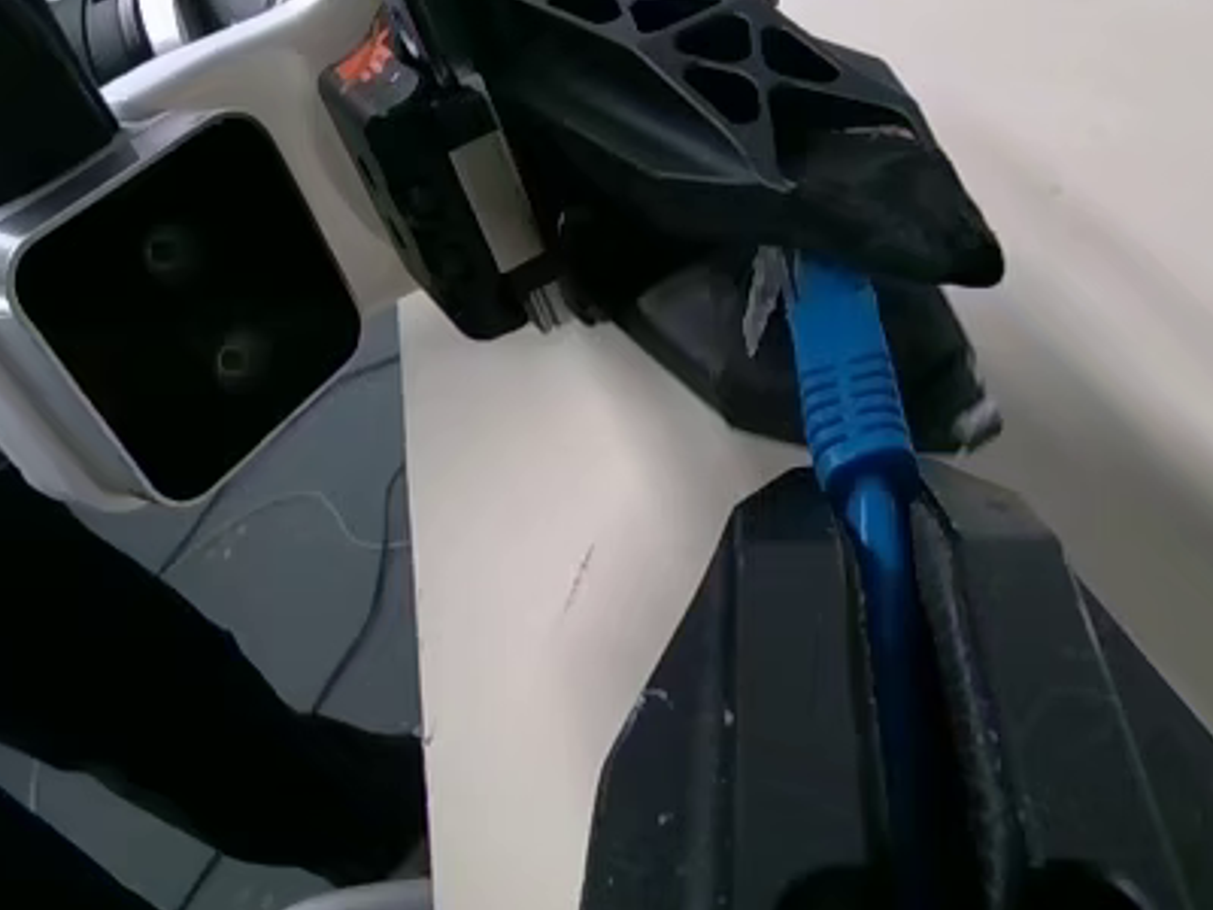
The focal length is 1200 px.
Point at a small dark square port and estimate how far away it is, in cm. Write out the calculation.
Position in the image: (195, 304)
Endpoints: (86, 392), (315, 222)
Apparent span = √((315 − 86)² + (392 − 222)²) = 285 px
Actual span ≈ 3.8 cm
Distance = focal length × actual span / apparent span = 1200 × 3.8 / 285 = 16.0 cm
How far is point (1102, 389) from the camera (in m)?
0.20
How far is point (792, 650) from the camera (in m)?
0.07
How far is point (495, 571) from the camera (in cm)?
25.0
